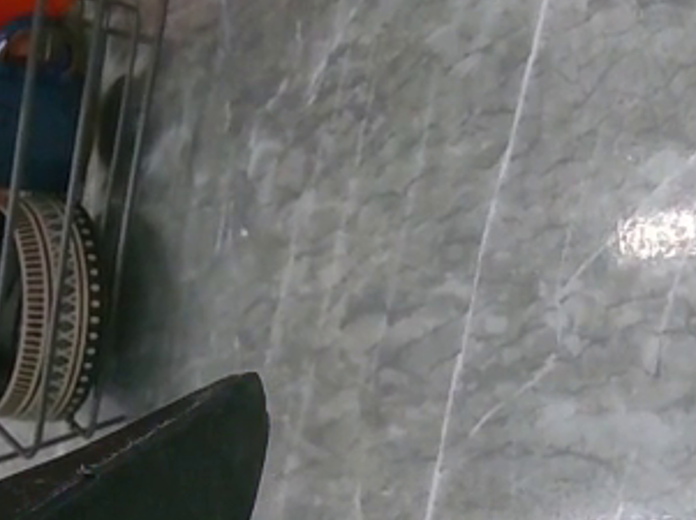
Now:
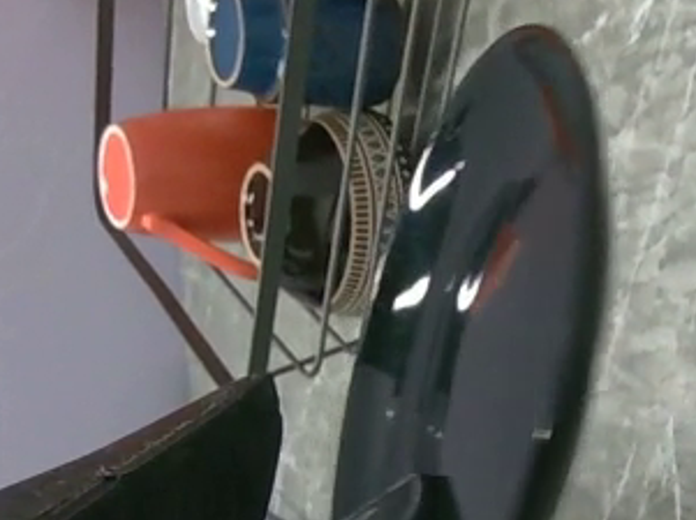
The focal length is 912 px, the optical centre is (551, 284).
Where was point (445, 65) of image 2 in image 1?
[143, 149]
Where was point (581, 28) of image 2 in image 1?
[265, 97]
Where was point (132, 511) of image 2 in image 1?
on the gripper
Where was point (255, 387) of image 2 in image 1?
on the gripper
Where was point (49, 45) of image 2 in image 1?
out of view
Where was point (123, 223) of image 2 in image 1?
out of view
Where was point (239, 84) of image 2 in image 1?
out of view
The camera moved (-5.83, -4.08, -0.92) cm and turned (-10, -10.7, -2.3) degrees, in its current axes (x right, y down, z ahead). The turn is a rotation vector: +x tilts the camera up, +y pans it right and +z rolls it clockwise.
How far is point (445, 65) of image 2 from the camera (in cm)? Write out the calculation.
Match in image 1: (143, 149)
Lens distortion: small
Without the rotation = (143, 149) rotated by (10, 10.7, 2.3) degrees = (330, -19)
Shift in x = 330 - 445 = -115 px
Pixels from centre = 330 - 551 = -221 px
Depth = (focal length * move right - pixels from centre * move ahead) / shift = (912 * (-5.83) - (-221) * (-0.92)) / (-115) = (-5316.96 - 203.32) / (-115) = -5520.28 / (-115) = 48.0 cm
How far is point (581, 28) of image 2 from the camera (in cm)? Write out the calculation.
Match in image 1: (265, 97)
Lens distortion: small
Without the rotation = (265, 97) rotated by (10, 10.7, 2.3) degrees = (445, -74)
Shift in x = 445 - 581 = -136 px
Pixels from centre = 445 - 551 = -106 px
Depth = (focal length * move right - pixels from centre * move ahead) / shift = (912 * (-5.83) - (-106) * (-0.92)) / (-136) = (-5316.96 - 97.52) / (-136) = -5414.48 / (-136) = 39.8 cm
